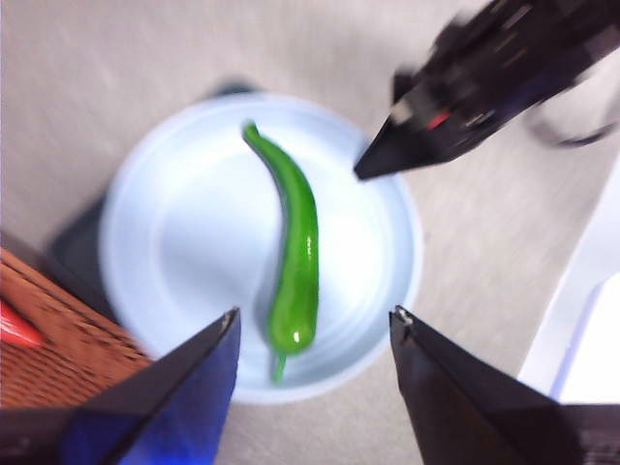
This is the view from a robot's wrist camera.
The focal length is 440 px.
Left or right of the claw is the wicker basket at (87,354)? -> Left
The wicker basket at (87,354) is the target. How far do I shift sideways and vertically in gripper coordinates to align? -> 17.1cm to the left; 12.8cm down
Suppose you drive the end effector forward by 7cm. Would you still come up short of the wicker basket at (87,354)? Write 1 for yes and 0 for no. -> 1
